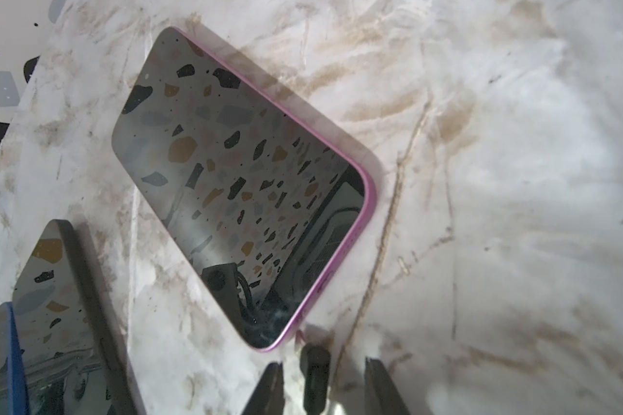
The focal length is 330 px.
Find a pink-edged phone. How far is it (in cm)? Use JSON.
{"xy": [261, 200], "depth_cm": 12.0}
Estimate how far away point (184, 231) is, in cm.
14.0
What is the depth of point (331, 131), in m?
0.12
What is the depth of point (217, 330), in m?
0.13
